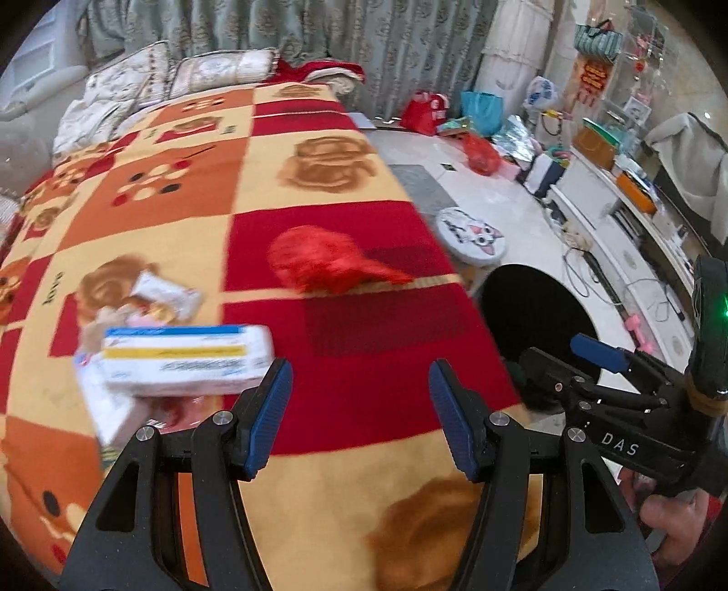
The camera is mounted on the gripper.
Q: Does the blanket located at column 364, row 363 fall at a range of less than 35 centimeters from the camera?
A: Yes
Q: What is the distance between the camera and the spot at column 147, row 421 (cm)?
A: 14.3 centimeters
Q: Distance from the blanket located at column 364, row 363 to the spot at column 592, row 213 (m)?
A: 1.705 meters
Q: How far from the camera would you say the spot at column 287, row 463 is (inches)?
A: 6.4 inches
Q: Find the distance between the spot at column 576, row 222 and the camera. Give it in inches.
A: 49.3 inches
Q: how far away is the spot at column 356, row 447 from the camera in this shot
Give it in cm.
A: 17.5 centimeters
